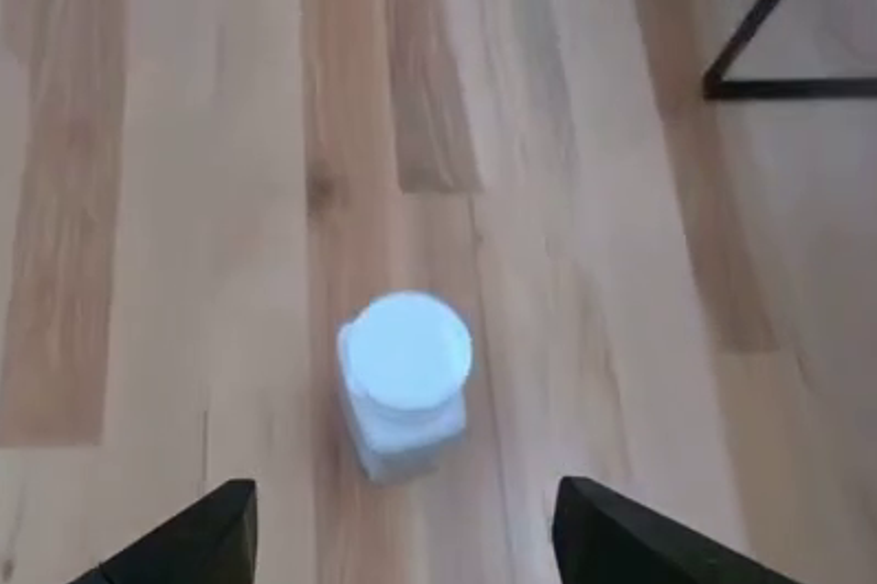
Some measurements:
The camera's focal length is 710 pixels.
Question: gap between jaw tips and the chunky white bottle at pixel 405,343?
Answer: It measures 4.8 inches.

